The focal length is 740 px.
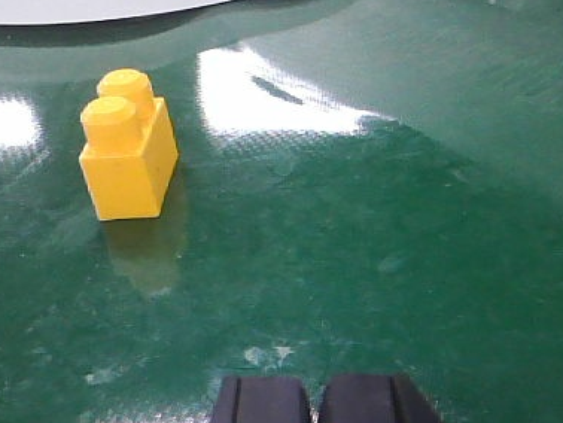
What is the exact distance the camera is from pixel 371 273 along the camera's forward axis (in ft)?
1.043

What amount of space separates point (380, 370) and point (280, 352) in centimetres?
4.0

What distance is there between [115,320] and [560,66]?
31.3 centimetres

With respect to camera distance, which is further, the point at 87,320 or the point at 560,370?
the point at 87,320

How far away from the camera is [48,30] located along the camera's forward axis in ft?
1.901

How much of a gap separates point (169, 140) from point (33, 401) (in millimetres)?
163

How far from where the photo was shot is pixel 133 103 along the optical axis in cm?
35.3

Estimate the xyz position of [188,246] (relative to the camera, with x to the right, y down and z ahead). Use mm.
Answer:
(-44, 17, 348)

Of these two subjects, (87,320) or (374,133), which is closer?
(87,320)

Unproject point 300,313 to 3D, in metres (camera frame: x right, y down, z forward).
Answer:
(0.008, 0.042, 0.303)

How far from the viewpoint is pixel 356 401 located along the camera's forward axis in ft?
0.327

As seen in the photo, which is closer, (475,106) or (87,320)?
(87,320)

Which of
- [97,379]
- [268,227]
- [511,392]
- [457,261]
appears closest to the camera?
[511,392]

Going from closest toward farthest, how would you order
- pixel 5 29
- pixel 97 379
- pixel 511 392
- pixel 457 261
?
pixel 511 392
pixel 97 379
pixel 457 261
pixel 5 29

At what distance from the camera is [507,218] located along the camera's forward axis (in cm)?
33.9

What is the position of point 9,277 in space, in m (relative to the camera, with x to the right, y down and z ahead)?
(-0.123, 0.030, 0.340)

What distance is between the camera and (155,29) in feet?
1.846

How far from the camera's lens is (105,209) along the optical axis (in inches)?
14.46

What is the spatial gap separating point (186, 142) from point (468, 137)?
15.8 cm

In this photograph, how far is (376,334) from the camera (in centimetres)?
28.8

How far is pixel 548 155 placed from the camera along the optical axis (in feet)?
1.237

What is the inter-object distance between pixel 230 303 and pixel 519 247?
12.8 centimetres

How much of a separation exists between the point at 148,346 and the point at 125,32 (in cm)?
33.5
